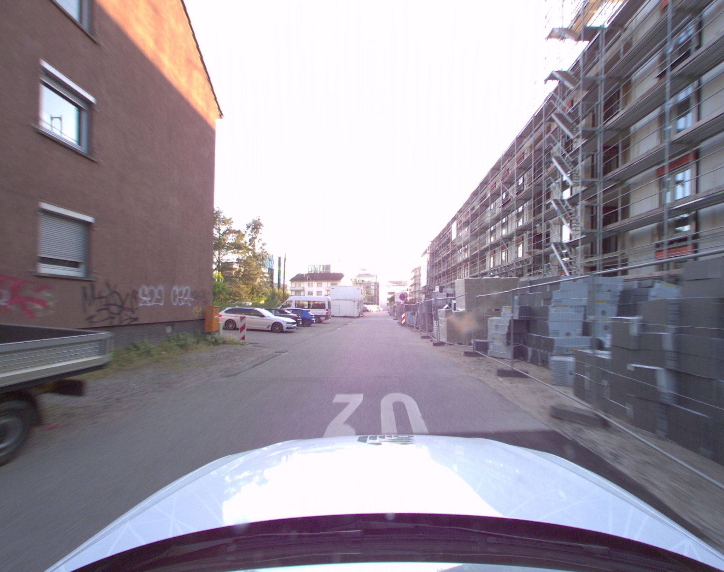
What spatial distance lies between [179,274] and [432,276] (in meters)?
49.2

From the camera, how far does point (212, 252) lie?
1436 centimetres

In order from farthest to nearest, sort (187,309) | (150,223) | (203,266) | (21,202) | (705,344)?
(203,266)
(187,309)
(150,223)
(21,202)
(705,344)

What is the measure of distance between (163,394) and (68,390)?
2050mm

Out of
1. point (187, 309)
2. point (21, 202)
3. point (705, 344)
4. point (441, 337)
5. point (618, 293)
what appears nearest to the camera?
point (705, 344)

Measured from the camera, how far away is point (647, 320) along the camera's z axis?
4064mm

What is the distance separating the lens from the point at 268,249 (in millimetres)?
70329

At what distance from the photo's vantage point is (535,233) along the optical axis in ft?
74.4

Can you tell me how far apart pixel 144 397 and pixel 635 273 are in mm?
16078

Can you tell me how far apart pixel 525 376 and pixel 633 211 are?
10331 millimetres

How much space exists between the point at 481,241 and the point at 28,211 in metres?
33.5

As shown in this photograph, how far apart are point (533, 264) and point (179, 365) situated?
18.0 m

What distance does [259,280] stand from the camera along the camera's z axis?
67549 millimetres

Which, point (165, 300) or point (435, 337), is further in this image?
point (435, 337)

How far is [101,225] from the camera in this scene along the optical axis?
8733 millimetres

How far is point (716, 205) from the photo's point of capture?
9692 millimetres

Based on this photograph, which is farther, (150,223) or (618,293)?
(150,223)

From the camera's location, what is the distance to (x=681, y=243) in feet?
35.4

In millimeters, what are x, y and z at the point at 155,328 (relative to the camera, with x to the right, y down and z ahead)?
(-6241, 1322, 10737)

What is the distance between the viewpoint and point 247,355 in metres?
11.3

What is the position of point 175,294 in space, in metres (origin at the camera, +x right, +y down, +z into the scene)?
(-6.12, 0.31, 11.75)

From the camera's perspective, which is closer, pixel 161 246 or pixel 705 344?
pixel 705 344

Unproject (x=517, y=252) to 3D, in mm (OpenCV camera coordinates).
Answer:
(11348, -2399, 24498)
